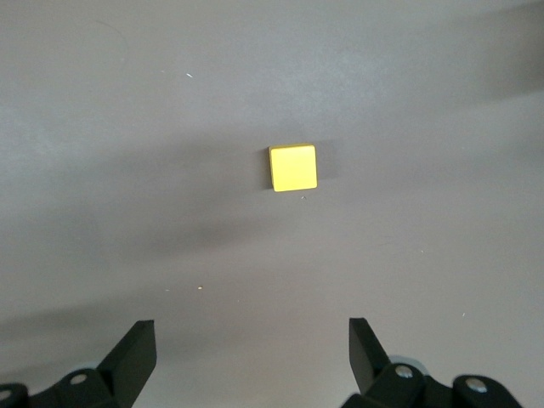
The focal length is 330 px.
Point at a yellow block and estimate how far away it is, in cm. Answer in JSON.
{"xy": [293, 169], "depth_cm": 37.5}
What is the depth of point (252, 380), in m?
0.49
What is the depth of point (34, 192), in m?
0.41
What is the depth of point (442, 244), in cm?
45.6
